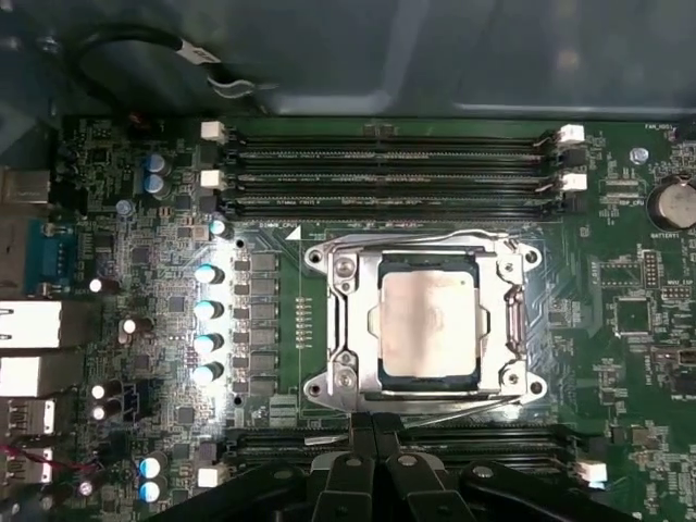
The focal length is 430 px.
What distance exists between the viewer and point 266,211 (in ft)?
0.609

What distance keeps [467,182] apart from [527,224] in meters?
0.033

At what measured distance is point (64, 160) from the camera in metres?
0.183

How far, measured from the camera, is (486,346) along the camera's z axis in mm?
177

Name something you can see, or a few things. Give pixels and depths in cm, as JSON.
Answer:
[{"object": "silver cpu cover", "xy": [349, 325], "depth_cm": 17.9}]

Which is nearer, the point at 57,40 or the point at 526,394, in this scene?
the point at 57,40

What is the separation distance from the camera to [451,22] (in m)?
0.131

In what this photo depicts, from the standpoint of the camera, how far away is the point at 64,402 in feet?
0.554

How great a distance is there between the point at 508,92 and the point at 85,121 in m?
0.182

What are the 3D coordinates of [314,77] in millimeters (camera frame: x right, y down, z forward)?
(-12, -74, 169)

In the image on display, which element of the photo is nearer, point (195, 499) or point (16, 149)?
point (195, 499)

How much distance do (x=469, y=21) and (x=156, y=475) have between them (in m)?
0.198

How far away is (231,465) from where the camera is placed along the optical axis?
166 mm

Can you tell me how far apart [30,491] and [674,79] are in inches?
11.64

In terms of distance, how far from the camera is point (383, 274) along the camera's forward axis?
0.592ft

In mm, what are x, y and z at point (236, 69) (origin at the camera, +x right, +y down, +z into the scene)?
(-41, -74, 162)

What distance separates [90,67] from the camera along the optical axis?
0.486ft

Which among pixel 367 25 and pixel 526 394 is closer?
pixel 367 25
